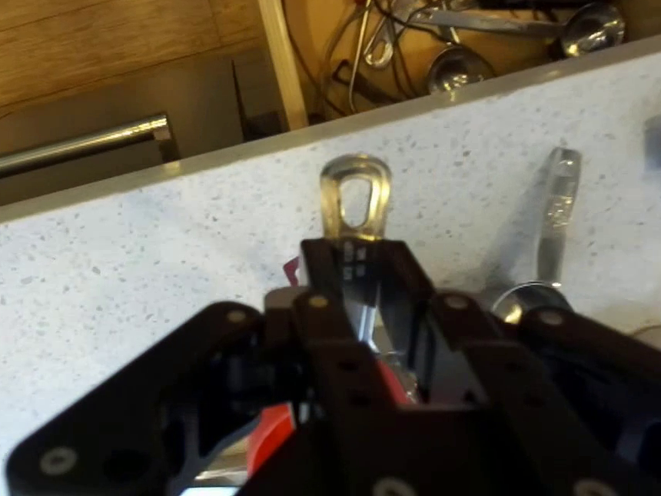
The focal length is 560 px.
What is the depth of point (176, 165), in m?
0.30
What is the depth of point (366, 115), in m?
0.30
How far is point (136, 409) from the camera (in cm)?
9.2
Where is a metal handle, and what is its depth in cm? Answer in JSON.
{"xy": [566, 158], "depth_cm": 29.2}
